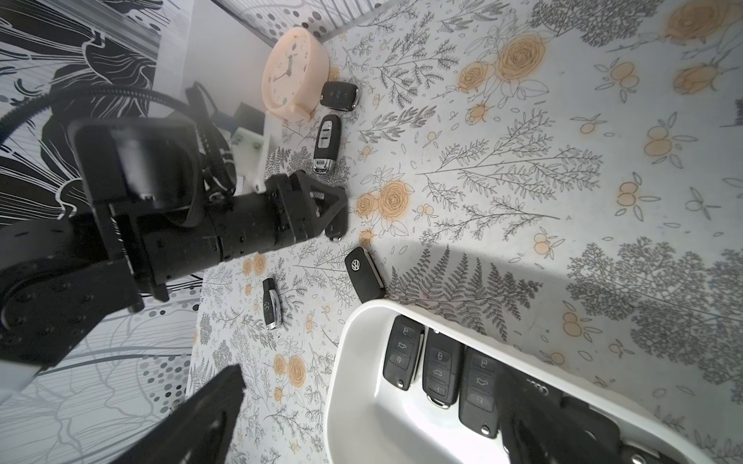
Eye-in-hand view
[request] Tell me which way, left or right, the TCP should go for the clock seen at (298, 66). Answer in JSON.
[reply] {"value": "left"}
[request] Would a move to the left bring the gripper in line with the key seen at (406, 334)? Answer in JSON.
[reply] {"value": false}
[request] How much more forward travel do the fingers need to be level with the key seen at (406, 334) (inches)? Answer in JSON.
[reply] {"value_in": 5.0}
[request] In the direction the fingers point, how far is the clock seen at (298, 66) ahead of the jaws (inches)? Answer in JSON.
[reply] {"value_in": 15.9}
